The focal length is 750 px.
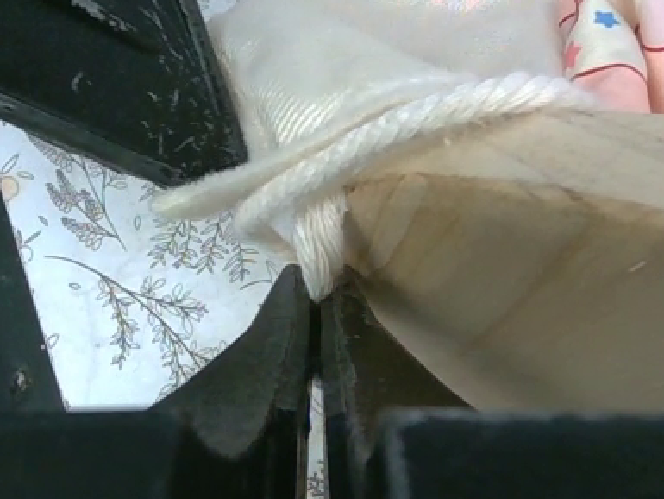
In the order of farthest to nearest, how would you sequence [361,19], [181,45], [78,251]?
[78,251], [361,19], [181,45]

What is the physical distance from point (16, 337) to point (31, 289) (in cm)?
1.9

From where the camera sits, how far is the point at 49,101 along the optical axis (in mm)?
128

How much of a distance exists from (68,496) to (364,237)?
0.295 feet

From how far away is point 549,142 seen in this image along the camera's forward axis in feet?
0.28

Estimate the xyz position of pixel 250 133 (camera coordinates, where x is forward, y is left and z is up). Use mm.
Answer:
(140, 15, 22)

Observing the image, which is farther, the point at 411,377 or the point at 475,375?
the point at 475,375

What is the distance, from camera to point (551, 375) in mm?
102

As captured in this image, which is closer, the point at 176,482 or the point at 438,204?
the point at 176,482

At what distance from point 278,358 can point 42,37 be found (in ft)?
0.24

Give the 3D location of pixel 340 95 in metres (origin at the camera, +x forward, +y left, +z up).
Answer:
(0.115, -0.001, 0.024)

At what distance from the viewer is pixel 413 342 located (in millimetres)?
130

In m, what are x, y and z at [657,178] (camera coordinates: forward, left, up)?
(0.071, -0.031, 0.007)

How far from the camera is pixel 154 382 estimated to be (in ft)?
0.89

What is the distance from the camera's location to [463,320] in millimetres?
111

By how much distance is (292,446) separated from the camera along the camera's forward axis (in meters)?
0.07

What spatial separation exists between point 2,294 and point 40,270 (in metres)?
0.02

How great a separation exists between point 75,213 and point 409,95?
0.710 ft

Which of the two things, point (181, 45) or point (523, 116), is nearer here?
point (523, 116)

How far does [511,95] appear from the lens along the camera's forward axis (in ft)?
0.30

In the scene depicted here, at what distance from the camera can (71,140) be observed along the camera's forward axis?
130 millimetres

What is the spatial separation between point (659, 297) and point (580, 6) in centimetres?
7.3

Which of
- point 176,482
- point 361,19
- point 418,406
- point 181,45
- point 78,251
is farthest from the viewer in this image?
point 78,251
